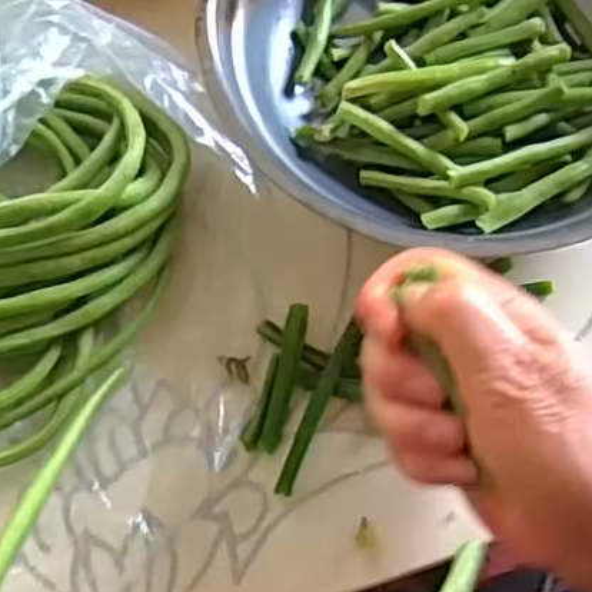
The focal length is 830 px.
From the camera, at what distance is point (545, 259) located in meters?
0.36

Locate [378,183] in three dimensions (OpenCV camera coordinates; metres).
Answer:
(0.037, -0.050, 0.368)

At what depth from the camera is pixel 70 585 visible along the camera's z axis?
339mm

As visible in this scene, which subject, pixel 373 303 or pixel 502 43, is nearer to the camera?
pixel 373 303

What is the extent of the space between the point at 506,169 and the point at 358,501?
0.501 feet

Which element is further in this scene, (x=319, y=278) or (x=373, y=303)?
(x=319, y=278)

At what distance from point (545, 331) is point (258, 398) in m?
0.14

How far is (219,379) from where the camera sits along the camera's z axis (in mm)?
356

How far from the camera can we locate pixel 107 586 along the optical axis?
13.30 inches

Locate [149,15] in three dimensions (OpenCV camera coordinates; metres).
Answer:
(-0.073, -0.140, 0.411)

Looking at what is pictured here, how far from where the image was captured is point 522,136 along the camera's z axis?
36.2cm

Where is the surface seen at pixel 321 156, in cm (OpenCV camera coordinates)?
(1.2, -6.4, 37.7)

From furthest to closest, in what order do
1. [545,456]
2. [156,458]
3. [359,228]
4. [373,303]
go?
1. [156,458]
2. [359,228]
3. [373,303]
4. [545,456]

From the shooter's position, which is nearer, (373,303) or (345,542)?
(373,303)

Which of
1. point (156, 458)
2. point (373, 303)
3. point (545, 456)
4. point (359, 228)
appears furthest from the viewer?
point (156, 458)

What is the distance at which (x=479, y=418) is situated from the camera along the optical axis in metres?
0.26

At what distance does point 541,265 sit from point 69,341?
0.672 feet

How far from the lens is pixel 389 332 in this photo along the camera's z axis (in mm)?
282

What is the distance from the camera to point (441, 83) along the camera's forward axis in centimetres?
35.7

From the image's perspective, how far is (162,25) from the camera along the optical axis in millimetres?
412

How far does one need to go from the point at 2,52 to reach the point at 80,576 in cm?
21.3

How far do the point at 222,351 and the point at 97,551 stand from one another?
96mm

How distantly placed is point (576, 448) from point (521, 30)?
8.14 inches
